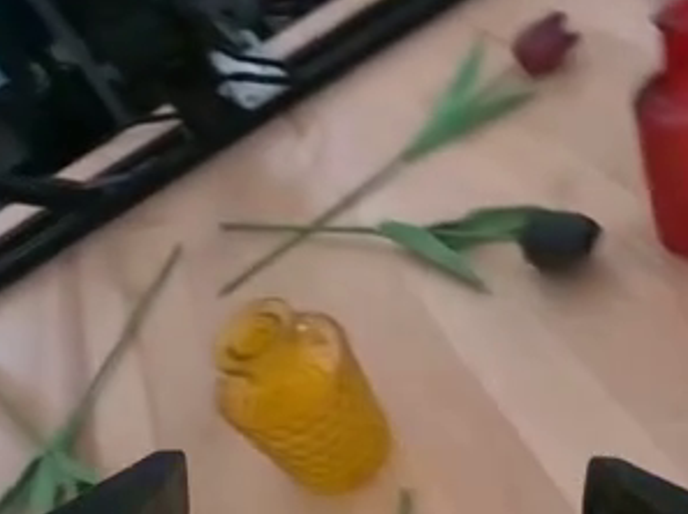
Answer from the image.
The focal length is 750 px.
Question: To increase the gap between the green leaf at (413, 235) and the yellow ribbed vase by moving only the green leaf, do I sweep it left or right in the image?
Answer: Right.

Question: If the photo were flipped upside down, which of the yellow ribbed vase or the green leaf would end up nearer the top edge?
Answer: The yellow ribbed vase.

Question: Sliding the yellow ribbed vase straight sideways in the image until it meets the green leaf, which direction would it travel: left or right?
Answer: Right.

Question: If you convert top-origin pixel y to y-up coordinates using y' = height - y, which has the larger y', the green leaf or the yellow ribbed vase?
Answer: The green leaf.

